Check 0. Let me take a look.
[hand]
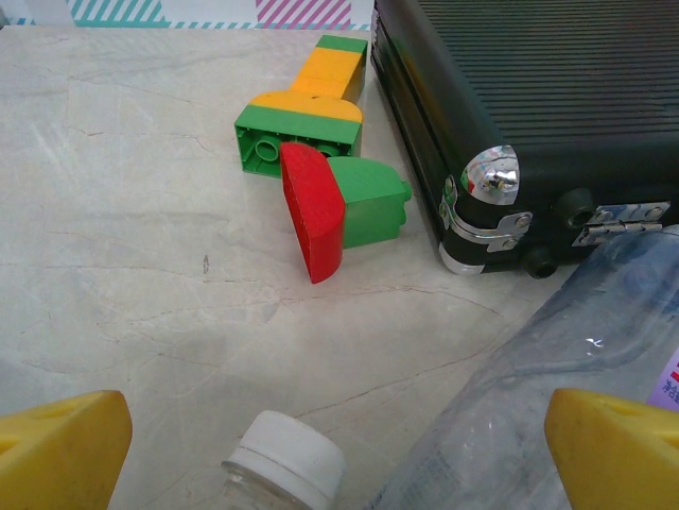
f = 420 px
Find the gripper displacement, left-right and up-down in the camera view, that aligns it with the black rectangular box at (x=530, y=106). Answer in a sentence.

Depth aside, aligning with the black rectangular box at (x=530, y=106) needs a move of 78 mm right and 54 mm up.

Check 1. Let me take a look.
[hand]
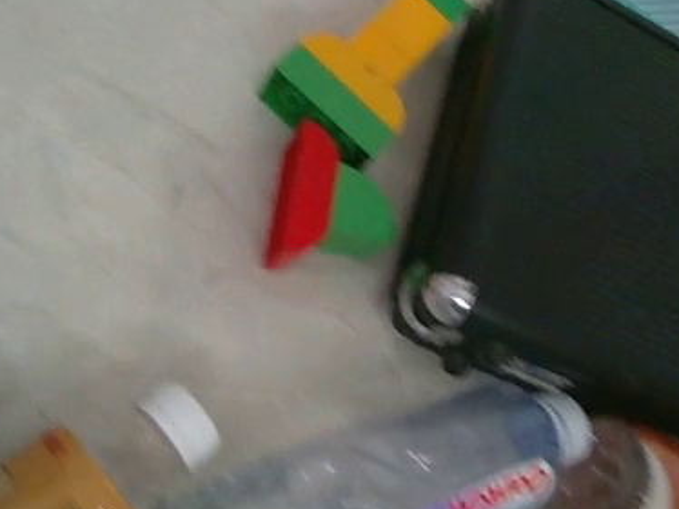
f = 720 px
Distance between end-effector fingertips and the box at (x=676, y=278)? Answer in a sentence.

From the fingertips, the distance to the box at (x=676, y=278) comes to 280 mm.

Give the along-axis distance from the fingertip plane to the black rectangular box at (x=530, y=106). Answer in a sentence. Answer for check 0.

The forward distance from the fingertips along the tool axis to the black rectangular box at (x=530, y=106) is 105 mm.

